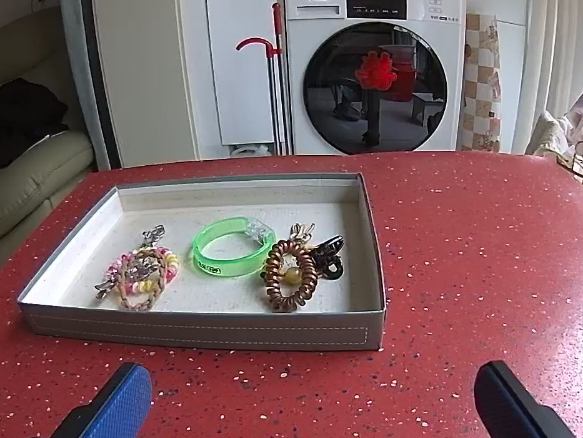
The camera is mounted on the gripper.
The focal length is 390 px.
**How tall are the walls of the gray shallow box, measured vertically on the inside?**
0.03 m

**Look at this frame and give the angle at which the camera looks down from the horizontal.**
30 deg

